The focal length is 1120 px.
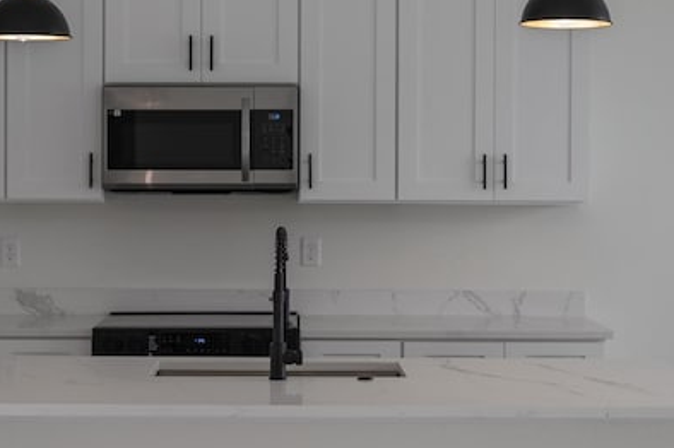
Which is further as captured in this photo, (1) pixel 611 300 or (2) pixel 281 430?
(1) pixel 611 300

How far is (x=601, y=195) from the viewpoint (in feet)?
15.1

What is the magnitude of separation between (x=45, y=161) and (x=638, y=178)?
2375 mm

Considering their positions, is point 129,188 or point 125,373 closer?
point 125,373

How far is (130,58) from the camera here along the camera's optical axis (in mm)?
4193

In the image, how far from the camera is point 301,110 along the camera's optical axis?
13.9ft

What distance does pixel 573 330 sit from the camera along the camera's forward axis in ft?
13.7

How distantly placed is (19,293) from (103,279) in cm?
34

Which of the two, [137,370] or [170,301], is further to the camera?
[170,301]

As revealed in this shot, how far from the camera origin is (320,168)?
4.25 metres

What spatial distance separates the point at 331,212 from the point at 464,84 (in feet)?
2.55

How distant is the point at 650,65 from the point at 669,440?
7.20 ft

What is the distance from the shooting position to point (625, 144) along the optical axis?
4.59m

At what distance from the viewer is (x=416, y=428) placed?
2.76 metres

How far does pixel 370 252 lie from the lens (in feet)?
15.1

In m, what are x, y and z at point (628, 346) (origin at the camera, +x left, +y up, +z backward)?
(-1.19, -0.50, -4.63)

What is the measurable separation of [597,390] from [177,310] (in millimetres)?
2175

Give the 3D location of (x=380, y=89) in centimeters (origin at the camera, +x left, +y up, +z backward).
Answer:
(-17, 51, -424)

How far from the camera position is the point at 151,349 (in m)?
4.02

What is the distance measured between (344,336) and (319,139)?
753 mm

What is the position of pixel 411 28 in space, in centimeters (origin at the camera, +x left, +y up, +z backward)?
(-28, 74, -423)
